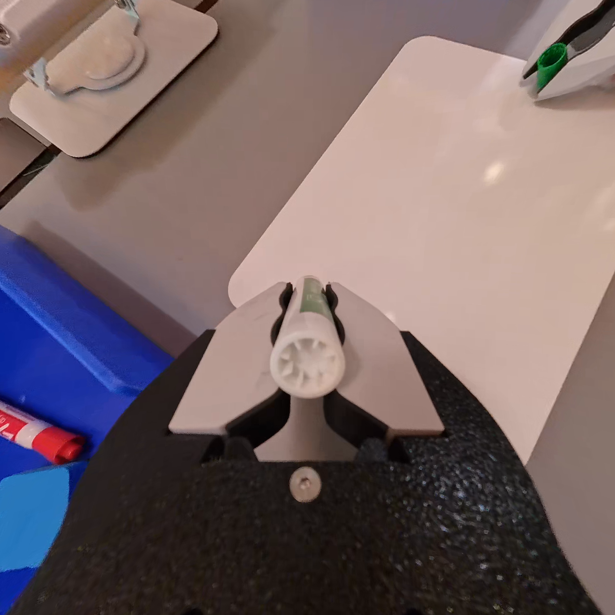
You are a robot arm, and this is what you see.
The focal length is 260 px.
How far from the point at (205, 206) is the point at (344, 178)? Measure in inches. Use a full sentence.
Going straight from the point at (344, 178) to the point at (205, 206) covers 5.0 inches.
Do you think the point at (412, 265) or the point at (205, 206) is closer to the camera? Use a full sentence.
Comparing how far the point at (412, 265) and the point at (205, 206) are from the camera, the nearer is the point at (412, 265).
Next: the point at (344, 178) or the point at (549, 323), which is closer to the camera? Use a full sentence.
When the point at (344, 178) and the point at (549, 323) are compared by distance to the camera, the closer is the point at (549, 323).
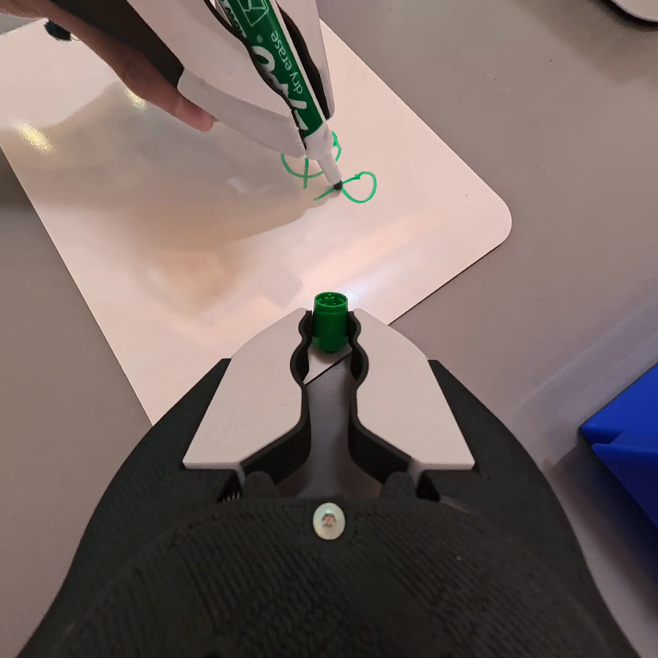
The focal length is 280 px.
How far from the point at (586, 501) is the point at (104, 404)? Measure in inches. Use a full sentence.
Going straight from the point at (104, 404) to the point at (586, 501) covers 9.3 inches.
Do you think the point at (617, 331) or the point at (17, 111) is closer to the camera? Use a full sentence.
Comparing how far the point at (617, 331) and the point at (17, 111) are from the camera, the nearer is the point at (617, 331).
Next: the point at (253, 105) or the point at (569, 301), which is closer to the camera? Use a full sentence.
When the point at (253, 105) and the point at (569, 301) are compared by distance to the camera, the closer is the point at (253, 105).
